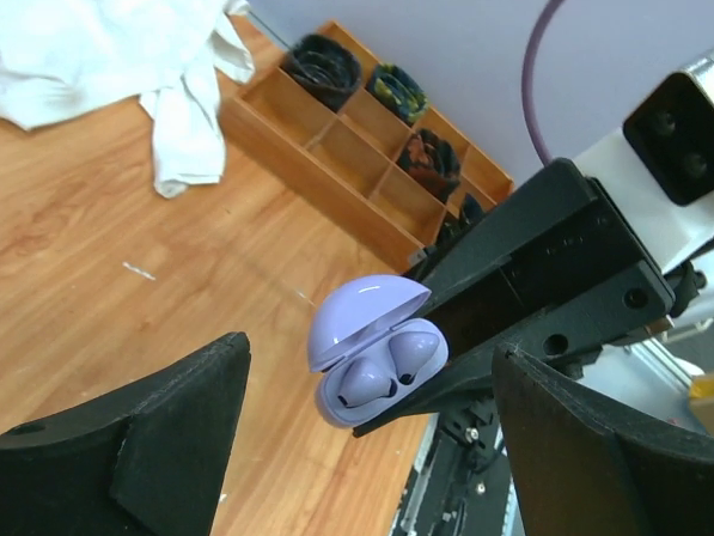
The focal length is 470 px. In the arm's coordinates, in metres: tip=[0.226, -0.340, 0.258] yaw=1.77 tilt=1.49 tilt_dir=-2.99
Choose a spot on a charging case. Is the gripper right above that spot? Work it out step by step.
Charging case: at (365, 312)
Going straight down, the gripper lands at: (366, 345)
Gap right in the image ≈ -0.008 m
Gap up in the image ≈ 0.003 m
Image right, in the arm's axes = (cos(yaw), sin(yaw)) = (cos(1.77), sin(1.77)) = (-0.198, 0.980)
Image up, in the arm's axes = (-sin(yaw), cos(yaw)) = (-0.980, -0.198)
Move = gap right · image right + gap up · image up = -0.008 · (-0.198, 0.980) + 0.003 · (-0.980, -0.198) = (-0.001, -0.008) m
New position = tip + move = (0.226, -0.340) + (-0.001, -0.008) = (0.225, -0.348) m
Distance to move = √((-0.001)² + (-0.008)²) = 0.008 m
Lined up (within 0.02 m)? 0.008 < 0.02, so yes
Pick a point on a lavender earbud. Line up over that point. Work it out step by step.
Lavender earbud: at (365, 384)
Going straight down, the gripper lands at: (366, 345)
Gap right in the image ≈ -0.001 m
Gap up in the image ≈ -0.014 m
Image right, in the arm's axes = (cos(yaw), sin(yaw)) = (cos(1.77), sin(1.77)) = (-0.198, 0.980)
Image up, in the arm's axes = (-sin(yaw), cos(yaw)) = (-0.980, -0.198)
Move = gap right · image right + gap up · image up = -0.001 · (-0.198, 0.980) + (-0.014) · (-0.980, -0.198) = (0.014, 0.002) m
New position = tip + move = (0.226, -0.340) + (0.014, 0.002) = (0.240, -0.338) m
Distance to move = √(0.014² + 0.002²) = 0.014 m
Lined up already (within 0.02 m)? 0.014 < 0.02, so yes
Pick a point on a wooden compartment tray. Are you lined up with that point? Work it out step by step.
Wooden compartment tray: at (335, 158)
Going straight down, the gripper lands at: (366, 345)
Gap right in the image ≈ 0.082 m, ignoring height (the point only appears left of the landing spot because of the viewpoint)
Gap up in the image ≈ 0.373 m
Image right, in the arm's axes = (cos(yaw), sin(yaw)) = (cos(1.77), sin(1.77)) = (-0.198, 0.980)
Image up, in the arm's axes = (-sin(yaw), cos(yaw)) = (-0.980, -0.198)
Move = gap right · image right + gap up · image up = 0.082 · (-0.198, 0.980) + 0.373 · (-0.980, -0.198) = (-0.382, 0.007) m
New position = tip + move = (0.226, -0.340) + (-0.382, 0.007) = (-0.156, -0.333) m
Distance to move = √((-0.382)² + 0.007²) = 0.382 m
Lined up (within 0.02 m)? 0.382 ≥ 0.02, so no
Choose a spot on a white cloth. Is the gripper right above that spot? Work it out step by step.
White cloth: at (59, 56)
Going straight down, the gripper lands at: (366, 345)
Gap right in the image ≈ -0.186 m
Gap up in the image ≈ 0.295 m
Image right, in the arm's axes = (cos(yaw), sin(yaw)) = (cos(1.77), sin(1.77)) = (-0.198, 0.980)
Image up, in the arm's axes = (-sin(yaw), cos(yaw)) = (-0.980, -0.198)
Move = gap right · image right + gap up · image up = -0.186 · (-0.198, 0.980) + 0.295 · (-0.980, -0.198) = (-0.252, -0.241) m
New position = tip + move = (0.226, -0.340) + (-0.252, -0.241) = (-0.026, -0.581) m
Distance to move = √((-0.252)² + (-0.241)²) = 0.349 m
Lined up (within 0.02 m)? 0.349 ≥ 0.02, so no
